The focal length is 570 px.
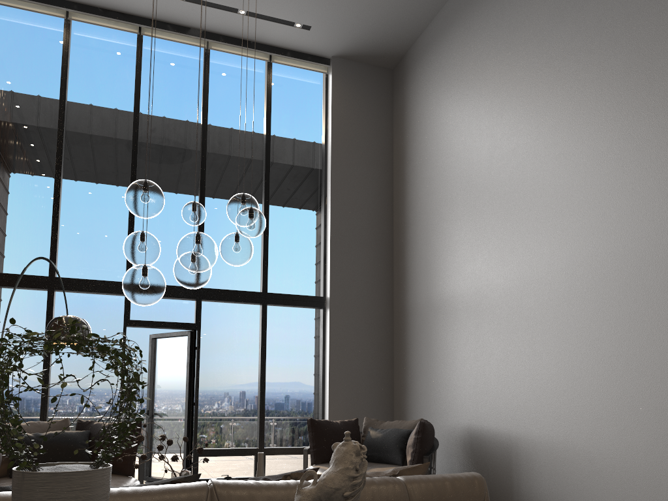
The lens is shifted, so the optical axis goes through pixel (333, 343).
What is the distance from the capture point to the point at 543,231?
516 centimetres

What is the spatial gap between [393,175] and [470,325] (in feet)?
10.1

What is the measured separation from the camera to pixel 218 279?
753 centimetres

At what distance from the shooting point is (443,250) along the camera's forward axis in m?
6.82

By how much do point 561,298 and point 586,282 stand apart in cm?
30

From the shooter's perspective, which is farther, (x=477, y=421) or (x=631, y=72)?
(x=477, y=421)

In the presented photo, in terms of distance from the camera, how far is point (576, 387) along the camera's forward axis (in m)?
4.69

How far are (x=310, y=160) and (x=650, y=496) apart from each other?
609 centimetres

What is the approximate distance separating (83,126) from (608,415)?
6.76 m

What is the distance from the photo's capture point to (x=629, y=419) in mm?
4175

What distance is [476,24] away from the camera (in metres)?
6.34

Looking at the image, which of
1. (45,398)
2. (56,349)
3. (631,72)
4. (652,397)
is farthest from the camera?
(45,398)

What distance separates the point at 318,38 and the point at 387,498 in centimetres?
745

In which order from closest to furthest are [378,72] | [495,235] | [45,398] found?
[495,235]
[45,398]
[378,72]

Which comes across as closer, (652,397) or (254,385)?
(652,397)

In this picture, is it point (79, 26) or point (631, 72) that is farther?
point (79, 26)

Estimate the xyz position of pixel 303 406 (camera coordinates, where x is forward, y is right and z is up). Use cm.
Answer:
(775, -42, -86)

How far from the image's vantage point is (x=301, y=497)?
1557 millimetres

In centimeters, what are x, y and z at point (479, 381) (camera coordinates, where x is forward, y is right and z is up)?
(599, 153, -40)

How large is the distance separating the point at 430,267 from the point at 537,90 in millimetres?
2383

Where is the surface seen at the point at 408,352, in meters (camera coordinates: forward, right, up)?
(7.56, 0.99, -0.12)

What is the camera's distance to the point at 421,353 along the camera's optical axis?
723 centimetres

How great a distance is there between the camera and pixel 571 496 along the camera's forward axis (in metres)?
4.69
